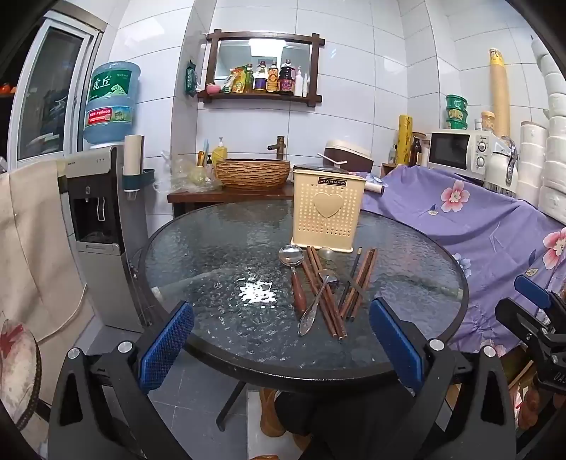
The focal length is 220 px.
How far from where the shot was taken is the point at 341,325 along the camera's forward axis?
235 mm

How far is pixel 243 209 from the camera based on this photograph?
717 millimetres

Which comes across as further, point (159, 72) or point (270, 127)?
point (270, 127)

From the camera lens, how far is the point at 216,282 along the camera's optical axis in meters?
0.319

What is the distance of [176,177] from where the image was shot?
910 millimetres

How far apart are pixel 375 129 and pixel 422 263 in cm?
125.0

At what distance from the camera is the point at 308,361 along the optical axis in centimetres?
19.7

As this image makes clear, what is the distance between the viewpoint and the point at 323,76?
3.701ft

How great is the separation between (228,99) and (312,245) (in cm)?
120.4

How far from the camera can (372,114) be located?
4.089ft

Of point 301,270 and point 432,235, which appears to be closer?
point 301,270

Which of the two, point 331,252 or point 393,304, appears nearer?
point 393,304

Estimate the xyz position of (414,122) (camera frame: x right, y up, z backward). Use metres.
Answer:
(0.942, 0.828, -1.185)

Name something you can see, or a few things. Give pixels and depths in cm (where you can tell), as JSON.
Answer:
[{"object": "microwave", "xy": [460, 150]}, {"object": "wooden-handled spoon", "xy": [293, 263], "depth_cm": 37.5}, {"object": "woven basin", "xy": [253, 172], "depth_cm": 93.6}, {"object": "water dispenser", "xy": [103, 219]}, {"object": "purple floral cloth", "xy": [478, 226]}, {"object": "round glass table", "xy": [212, 255]}]

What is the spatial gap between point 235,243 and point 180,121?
89.2cm

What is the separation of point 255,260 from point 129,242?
780 millimetres

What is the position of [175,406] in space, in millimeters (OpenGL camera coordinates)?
(-438, -693, -607)

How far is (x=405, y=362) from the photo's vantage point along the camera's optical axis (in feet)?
0.212
